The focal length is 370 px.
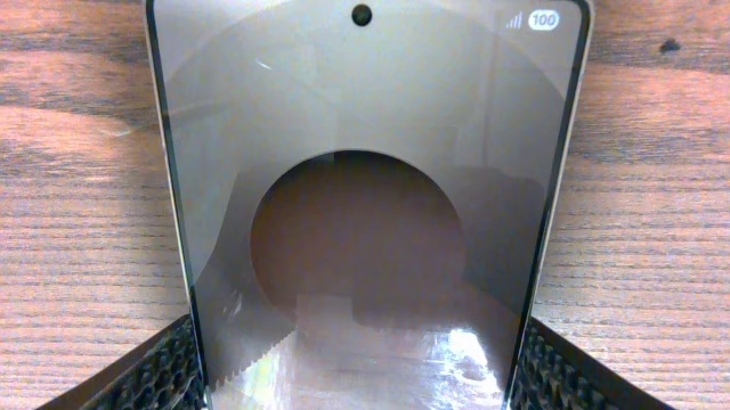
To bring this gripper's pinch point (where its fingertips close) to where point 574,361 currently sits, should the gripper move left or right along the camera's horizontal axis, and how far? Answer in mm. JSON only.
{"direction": "right", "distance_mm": 39}

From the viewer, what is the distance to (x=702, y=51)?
2.88 inches

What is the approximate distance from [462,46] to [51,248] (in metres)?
0.10

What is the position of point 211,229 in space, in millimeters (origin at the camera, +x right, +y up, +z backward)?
(-32, -5, -76)

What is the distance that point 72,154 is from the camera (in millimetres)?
82

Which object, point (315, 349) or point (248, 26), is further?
point (315, 349)

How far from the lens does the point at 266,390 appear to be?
0.298 ft

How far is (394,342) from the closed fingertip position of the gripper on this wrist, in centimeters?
1.2

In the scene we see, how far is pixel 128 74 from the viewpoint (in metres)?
0.08

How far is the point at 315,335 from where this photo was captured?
0.09 meters

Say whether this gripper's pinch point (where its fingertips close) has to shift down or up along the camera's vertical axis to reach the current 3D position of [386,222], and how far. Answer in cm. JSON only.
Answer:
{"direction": "up", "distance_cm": 3.0}

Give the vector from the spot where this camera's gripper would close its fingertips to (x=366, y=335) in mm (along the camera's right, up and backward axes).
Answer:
(1, 4, 10)

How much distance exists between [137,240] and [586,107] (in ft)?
0.35

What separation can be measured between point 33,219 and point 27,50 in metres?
0.04

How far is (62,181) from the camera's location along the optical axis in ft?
0.28

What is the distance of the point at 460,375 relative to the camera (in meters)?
0.09

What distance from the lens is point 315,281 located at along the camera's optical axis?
8.1 cm

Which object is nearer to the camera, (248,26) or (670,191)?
(248,26)

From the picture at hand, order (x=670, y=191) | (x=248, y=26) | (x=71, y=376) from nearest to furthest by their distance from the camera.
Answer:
(x=248, y=26) < (x=670, y=191) < (x=71, y=376)

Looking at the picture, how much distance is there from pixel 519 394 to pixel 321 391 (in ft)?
0.15

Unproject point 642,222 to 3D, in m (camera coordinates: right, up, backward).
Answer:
(0.064, -0.004, -0.085)

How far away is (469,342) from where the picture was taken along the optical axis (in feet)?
0.28

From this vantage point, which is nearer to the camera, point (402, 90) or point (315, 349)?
point (402, 90)

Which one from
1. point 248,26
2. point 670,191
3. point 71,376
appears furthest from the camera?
point 71,376

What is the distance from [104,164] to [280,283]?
0.05m

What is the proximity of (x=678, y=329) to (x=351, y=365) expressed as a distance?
0.09m

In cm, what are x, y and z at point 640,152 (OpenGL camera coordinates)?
(5.9, 1.2, -8.0)
